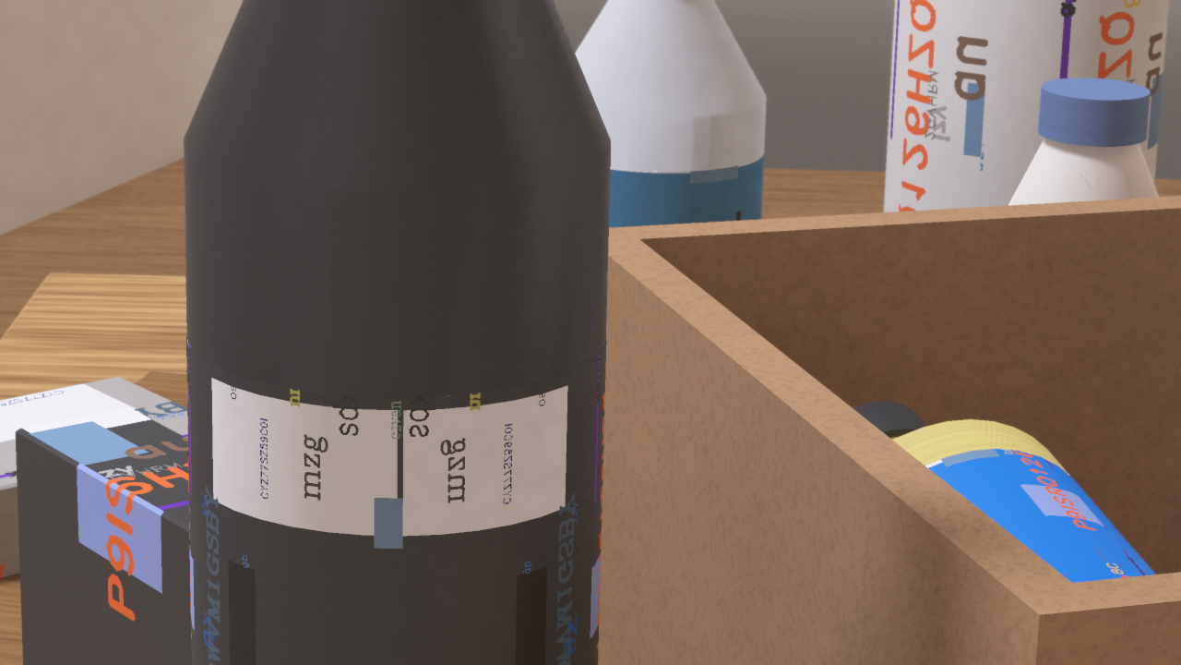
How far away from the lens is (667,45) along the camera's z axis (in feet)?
2.87

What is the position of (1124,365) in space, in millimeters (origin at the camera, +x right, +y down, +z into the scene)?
(140, 9, 773)

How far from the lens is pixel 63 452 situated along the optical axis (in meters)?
0.63

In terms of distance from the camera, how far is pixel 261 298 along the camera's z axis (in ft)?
1.64

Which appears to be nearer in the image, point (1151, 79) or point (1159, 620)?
point (1159, 620)

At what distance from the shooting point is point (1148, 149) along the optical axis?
951 millimetres

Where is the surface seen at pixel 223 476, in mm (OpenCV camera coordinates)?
(-64, 25, 517)

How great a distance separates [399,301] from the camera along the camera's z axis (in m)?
0.49

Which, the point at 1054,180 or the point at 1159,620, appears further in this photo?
the point at 1054,180

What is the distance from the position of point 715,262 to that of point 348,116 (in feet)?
0.82

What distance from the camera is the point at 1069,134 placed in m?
0.81

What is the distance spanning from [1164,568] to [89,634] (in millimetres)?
307

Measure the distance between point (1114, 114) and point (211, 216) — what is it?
366mm

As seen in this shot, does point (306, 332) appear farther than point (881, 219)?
No

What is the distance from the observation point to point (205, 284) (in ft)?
1.68

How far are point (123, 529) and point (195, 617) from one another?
3.19 inches

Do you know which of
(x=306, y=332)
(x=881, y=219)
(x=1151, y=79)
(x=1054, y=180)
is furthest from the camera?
(x=1151, y=79)

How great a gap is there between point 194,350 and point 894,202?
1.571 ft

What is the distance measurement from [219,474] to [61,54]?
14.575ft

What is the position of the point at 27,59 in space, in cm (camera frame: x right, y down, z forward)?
(-91.0, -44.1, 476.3)

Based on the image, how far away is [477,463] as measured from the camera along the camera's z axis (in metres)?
0.51

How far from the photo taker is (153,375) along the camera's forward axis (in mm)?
1003

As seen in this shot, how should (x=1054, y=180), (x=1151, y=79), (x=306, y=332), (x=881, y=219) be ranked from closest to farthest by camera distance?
(x=306, y=332)
(x=881, y=219)
(x=1054, y=180)
(x=1151, y=79)
